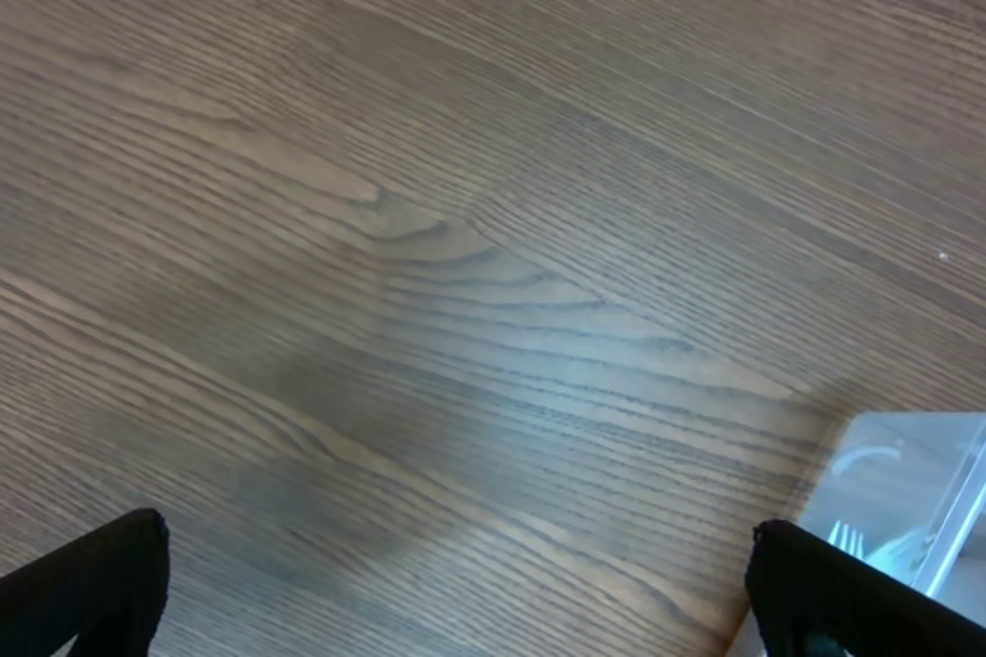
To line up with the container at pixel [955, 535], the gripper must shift right.
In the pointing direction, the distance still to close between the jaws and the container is 9.3 cm.
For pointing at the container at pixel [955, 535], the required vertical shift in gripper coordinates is down.
